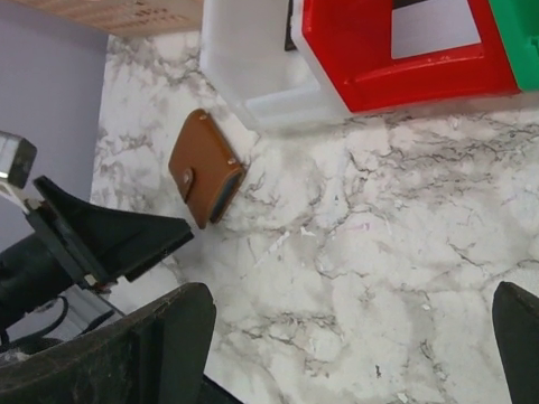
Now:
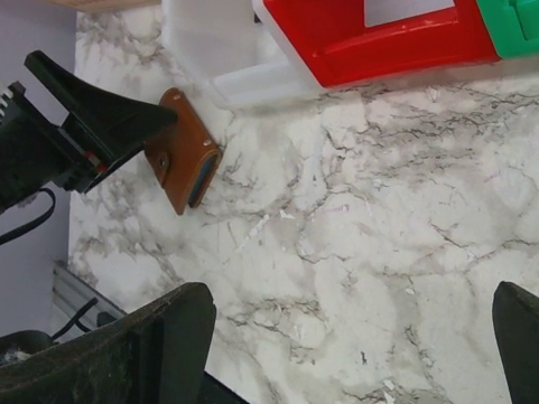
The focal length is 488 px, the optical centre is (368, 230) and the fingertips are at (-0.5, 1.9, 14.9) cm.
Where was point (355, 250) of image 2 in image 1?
[374, 266]
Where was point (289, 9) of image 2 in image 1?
[325, 39]
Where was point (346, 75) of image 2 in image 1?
[374, 102]
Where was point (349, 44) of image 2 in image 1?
[379, 73]
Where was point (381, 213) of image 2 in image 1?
[400, 232]
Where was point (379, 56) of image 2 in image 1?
[406, 85]
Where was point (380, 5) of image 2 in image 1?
[406, 39]
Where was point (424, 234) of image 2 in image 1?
[441, 252]
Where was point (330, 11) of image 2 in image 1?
[361, 43]
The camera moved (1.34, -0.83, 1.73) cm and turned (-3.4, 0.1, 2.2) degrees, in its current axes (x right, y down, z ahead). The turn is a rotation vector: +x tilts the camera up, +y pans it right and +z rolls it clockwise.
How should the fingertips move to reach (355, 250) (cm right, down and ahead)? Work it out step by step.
In image 1: (374, 266)
Lens distortion: small
Without the rotation = (374, 266) rotated by (3.4, -0.1, -2.2) degrees = (374, 237)
Disparity in x = 374 − 355 = 19 px
Pixels from centre = 374 − 368 = 6 px
Depth = (focal length × move right − pixels from centre × move ahead) / disparity = (488 × 1.34 − 6 × 1.73) / 19 = (653.92 − 10.38) / 19 = 643.54 / 19 = 33.9 cm
Right of the camera = (x − centre x) × depth / focal length = (355 − 368) × 33.9 / 488 = -0.9 cm
Down from the camera = (y − centre y) × depth / focal length = (250 − 230) × 33.9 / 488 = 1.4 cm
From the fingertips = (right, down, depth) − fingertips = (-0.9, 1.4, 33.9) − (-0.5, 1.9, 14.9) = (-0.4, -0.5, 19.0) cm
Is that point where the fingertips would close? no
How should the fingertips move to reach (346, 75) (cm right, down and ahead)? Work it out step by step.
In image 1: (374, 102)
Lens distortion: small
Without the rotation = (374, 102) rotated by (3.4, -0.1, -2.2) degrees = (368, 70)
Disparity in x = 368 − 346 = 22 px
Pixels from centre = 368 − 368 = 0 px
Depth = (focal length × move right − pixels from centre × move ahead) / disparity = (488 × 1.34 − 0 × 1.73) / 22 = (653.92 − 0) / 22 = 653.92 / 22 = 29.7 cm
Right of the camera = (x − centre x) × depth / focal length = (346 − 368) × 29.7 / 488 = -1.3 cm
Down from the camera = (y − centre y) × depth / focal length = (75 − 230) × 29.7 / 488 = -9.4 cm
From the fingertips = (right, down, depth) − fingertips = (-1.3, -9.4, 29.7) − (-0.5, 1.9, 14.9) = (-0.8, -11.3, 14.8) cm
Is that point where the fingertips would close? no
